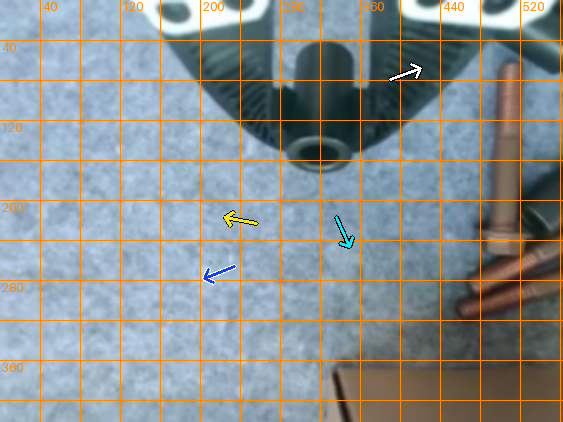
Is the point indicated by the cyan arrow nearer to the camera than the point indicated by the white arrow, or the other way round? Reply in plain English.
the point indicated by the white arrow
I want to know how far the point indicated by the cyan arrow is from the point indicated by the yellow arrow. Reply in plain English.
About 5.5 cm apart.
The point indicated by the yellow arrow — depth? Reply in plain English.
Estimated at 16.8 cm.
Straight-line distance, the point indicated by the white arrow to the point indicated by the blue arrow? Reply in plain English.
Estimated: 11.8 cm.
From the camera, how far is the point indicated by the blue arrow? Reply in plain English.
Approximately 16.8 cm.
